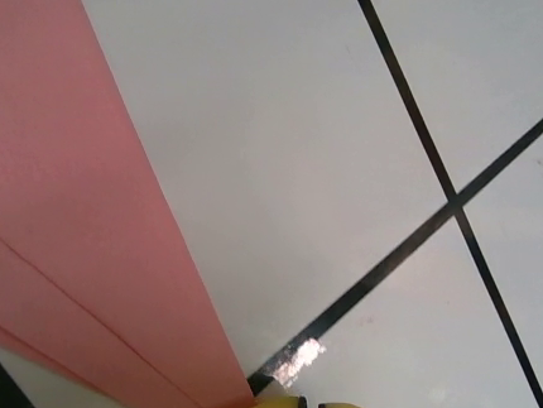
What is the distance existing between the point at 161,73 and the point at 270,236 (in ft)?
0.115

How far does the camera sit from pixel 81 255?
0.079 meters

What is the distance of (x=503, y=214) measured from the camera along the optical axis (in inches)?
5.27

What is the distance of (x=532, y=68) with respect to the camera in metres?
0.148

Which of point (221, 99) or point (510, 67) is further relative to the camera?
point (510, 67)

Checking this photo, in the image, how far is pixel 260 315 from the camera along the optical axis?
0.306 feet

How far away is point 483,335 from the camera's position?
12.4 centimetres

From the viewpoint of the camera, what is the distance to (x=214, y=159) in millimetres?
92

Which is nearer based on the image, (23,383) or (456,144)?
(23,383)

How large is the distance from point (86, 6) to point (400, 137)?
7.0cm

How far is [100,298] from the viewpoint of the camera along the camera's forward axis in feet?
0.262

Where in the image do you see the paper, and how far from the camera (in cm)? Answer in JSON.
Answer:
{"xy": [32, 190], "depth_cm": 7.7}

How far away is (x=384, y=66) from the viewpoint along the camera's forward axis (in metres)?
0.117

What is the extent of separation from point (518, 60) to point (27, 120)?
0.430ft

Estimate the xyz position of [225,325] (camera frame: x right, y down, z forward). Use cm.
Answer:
(-0.8, 2.2, 9.0)

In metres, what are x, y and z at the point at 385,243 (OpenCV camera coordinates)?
(0.026, 0.009, 0.111)

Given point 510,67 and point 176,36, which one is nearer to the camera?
point 176,36
